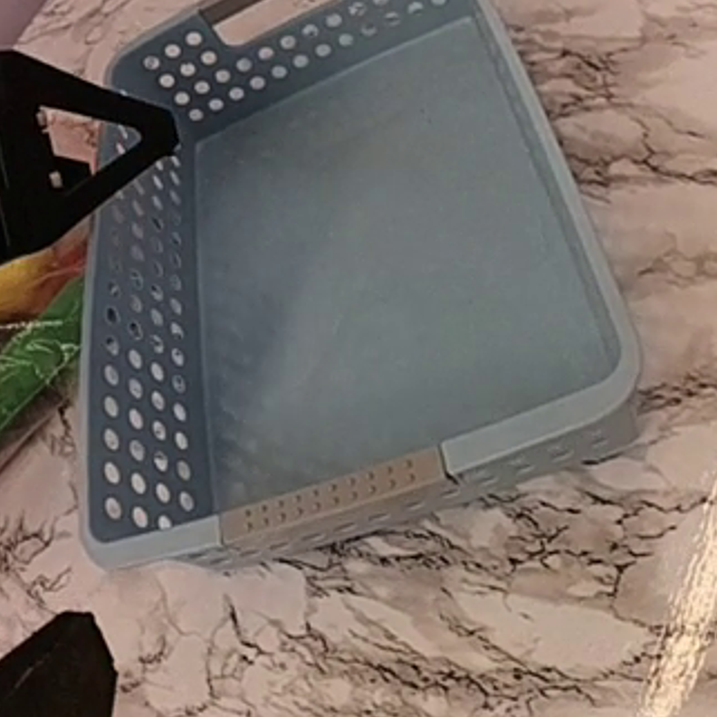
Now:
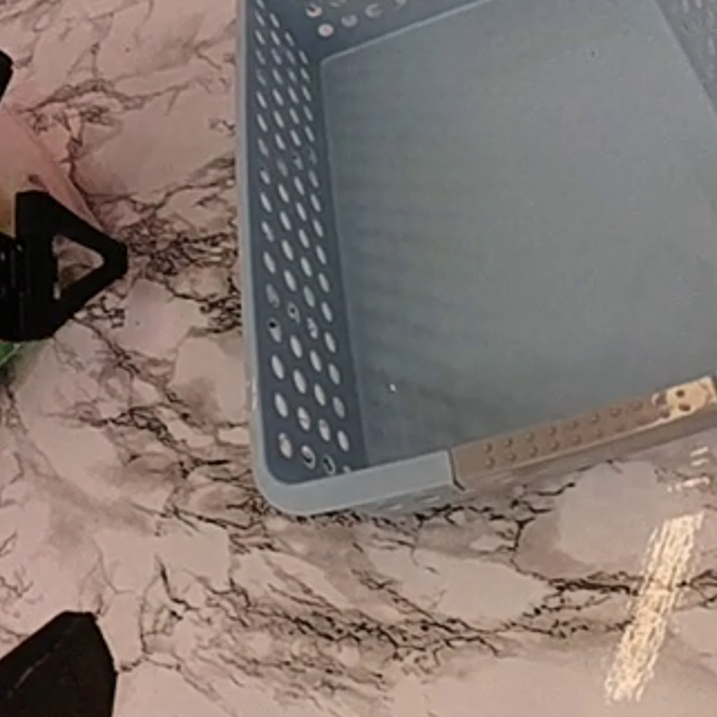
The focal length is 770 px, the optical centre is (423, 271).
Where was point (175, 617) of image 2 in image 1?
[245, 661]
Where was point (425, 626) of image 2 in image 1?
[518, 675]
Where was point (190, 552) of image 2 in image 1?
[263, 594]
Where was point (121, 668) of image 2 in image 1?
[185, 712]
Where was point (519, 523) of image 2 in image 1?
[618, 568]
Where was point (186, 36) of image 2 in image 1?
hidden
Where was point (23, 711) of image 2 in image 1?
on the gripper
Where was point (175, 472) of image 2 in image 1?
hidden
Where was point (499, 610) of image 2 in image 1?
[597, 658]
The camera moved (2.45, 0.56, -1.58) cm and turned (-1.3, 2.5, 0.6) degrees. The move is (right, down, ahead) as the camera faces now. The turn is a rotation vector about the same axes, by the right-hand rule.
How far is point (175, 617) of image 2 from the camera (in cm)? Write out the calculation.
Same point in image 1: (245, 661)
Lens distortion: too large to triangulate
Depth by eye ≈ 31.3 cm
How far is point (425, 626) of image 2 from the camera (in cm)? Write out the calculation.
Same point in image 1: (518, 675)
Lens distortion: too large to triangulate
Depth by eye ≈ 27.8 cm
